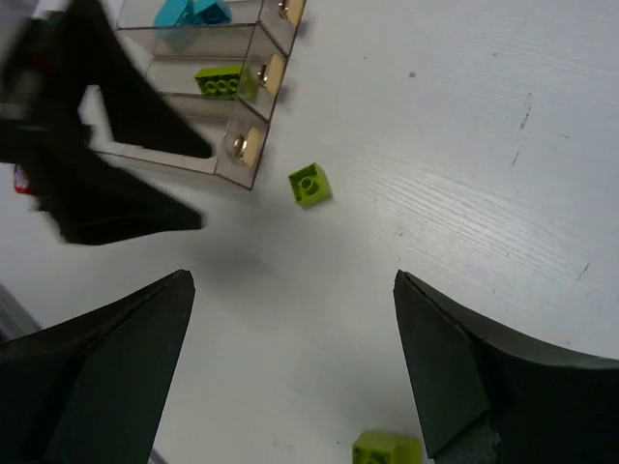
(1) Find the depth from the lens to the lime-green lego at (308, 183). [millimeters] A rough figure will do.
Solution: 379 mm
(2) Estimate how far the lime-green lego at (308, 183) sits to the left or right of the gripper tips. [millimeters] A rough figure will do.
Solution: right by 3 mm
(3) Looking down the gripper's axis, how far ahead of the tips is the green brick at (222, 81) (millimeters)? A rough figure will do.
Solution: 322 mm
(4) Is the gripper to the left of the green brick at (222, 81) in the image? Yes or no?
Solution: no
